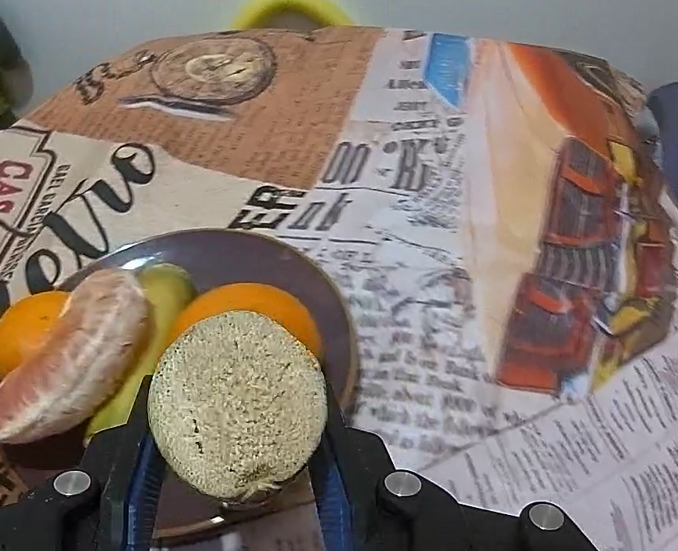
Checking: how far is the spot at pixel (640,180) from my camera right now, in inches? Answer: 14
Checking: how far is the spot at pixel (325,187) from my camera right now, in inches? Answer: 15
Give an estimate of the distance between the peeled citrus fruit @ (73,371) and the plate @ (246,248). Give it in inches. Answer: 5
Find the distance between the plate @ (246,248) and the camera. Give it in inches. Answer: 11
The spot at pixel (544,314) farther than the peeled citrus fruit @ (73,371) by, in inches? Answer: 3
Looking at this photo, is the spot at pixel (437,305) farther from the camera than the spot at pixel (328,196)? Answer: No
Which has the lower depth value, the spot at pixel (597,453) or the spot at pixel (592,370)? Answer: spot at pixel (597,453)
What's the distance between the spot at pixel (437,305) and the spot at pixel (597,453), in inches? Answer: 5
